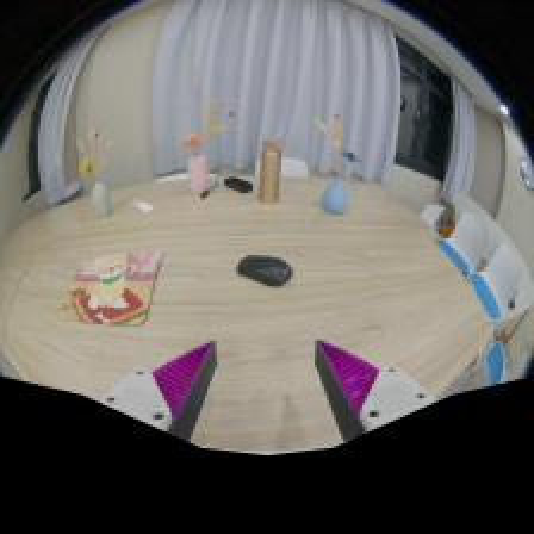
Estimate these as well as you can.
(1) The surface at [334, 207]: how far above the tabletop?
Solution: Its height is 3.4 centimetres.
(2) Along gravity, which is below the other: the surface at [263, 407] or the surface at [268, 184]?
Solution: The surface at [263, 407] is lower.
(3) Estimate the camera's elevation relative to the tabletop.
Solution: It's 29.2 centimetres up.
